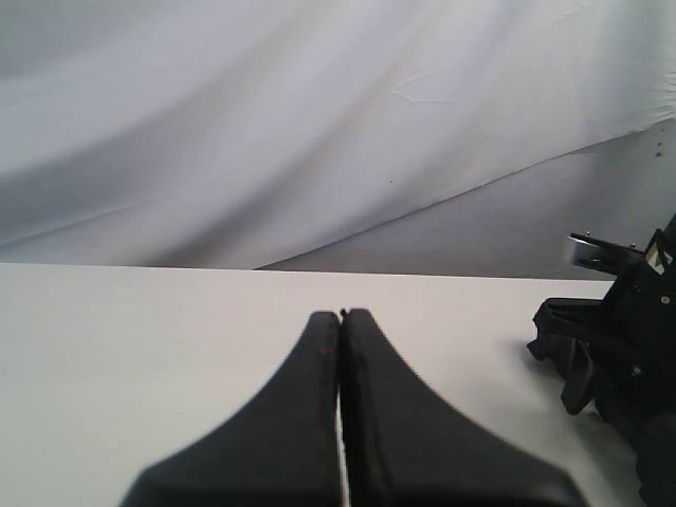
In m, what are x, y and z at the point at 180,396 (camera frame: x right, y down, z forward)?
(-0.138, 0.125, 0.464)

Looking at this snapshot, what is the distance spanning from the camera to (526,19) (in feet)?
2.71

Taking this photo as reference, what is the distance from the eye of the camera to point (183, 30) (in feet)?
2.52

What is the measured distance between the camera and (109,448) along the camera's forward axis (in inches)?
15.89

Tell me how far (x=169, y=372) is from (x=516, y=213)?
720 millimetres

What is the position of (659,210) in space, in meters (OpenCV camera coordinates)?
(0.609, -0.082, 0.998)

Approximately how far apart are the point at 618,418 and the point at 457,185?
576 mm

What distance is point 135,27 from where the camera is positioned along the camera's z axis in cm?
75.9

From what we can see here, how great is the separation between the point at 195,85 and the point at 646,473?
740 mm

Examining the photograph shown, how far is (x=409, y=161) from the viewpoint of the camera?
0.91 meters

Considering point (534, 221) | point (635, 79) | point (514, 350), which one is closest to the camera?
point (514, 350)

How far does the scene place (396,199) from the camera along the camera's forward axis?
36.99 inches

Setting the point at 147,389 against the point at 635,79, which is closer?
the point at 147,389

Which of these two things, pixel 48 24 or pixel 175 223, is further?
pixel 175 223

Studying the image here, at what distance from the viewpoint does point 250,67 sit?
802 millimetres

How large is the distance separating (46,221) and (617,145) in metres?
0.99

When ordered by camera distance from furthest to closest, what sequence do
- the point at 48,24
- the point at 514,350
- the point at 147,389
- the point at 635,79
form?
1. the point at 635,79
2. the point at 48,24
3. the point at 514,350
4. the point at 147,389

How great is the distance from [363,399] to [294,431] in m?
0.01

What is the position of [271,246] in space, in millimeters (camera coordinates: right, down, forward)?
(-122, -13, 952)

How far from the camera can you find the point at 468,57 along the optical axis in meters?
0.84

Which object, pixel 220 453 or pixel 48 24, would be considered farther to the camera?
pixel 48 24

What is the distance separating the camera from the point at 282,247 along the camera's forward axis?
37.69 inches

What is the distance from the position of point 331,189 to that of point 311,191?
0.04m
